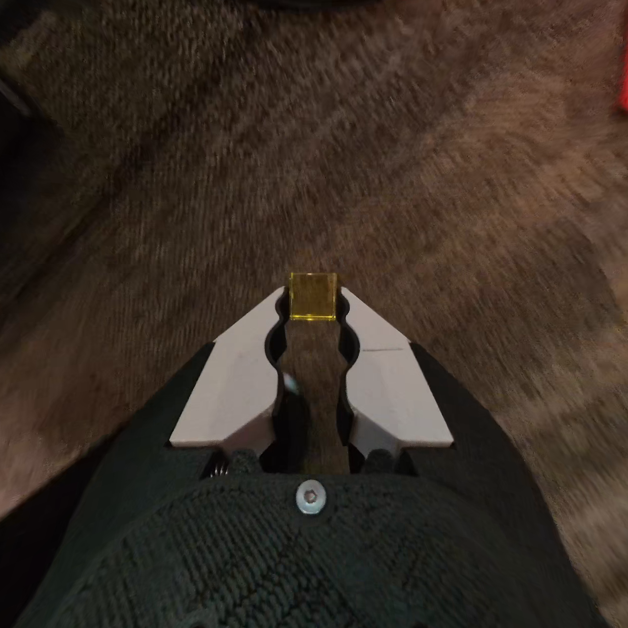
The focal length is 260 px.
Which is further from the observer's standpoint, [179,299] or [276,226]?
[179,299]

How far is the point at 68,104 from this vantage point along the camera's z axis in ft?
0.912

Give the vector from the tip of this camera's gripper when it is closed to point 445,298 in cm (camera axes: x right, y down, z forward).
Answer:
(17.0, -0.6, 18.7)

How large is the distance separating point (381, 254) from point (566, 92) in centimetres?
23.9

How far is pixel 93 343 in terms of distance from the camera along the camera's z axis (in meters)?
0.368

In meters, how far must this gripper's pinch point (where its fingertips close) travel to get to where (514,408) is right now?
0.411

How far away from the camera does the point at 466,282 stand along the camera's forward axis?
13.10 inches

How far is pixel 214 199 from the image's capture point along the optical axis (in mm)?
306

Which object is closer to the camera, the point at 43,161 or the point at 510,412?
the point at 43,161

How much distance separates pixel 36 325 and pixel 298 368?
363mm

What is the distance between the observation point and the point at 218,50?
0.860ft

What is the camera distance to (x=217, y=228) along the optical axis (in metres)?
0.317

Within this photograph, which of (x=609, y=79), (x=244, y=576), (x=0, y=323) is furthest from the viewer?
(x=0, y=323)

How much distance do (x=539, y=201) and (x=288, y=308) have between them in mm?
344

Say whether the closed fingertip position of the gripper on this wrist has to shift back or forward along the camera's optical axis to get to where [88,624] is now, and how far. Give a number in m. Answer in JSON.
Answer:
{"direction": "back", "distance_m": 0.116}

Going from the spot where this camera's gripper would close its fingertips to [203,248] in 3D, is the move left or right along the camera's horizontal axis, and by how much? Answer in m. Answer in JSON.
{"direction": "left", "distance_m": 0.135}

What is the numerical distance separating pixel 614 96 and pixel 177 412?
46.8cm

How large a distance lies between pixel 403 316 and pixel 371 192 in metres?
0.158

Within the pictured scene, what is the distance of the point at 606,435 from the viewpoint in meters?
0.403

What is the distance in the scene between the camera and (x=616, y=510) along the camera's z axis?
1.481 ft

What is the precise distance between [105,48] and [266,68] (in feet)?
0.528

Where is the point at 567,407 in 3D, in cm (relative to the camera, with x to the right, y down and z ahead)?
(37.4, 13.7, 38.8)

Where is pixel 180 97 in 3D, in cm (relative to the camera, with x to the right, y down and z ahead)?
(-14.0, -22.6, 27.5)

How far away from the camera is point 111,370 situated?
1.250ft

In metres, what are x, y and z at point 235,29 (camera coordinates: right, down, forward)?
(-0.076, -0.277, 0.257)

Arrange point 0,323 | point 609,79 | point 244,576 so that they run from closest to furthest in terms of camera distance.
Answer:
point 244,576
point 609,79
point 0,323

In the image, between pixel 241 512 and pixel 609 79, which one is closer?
pixel 241 512
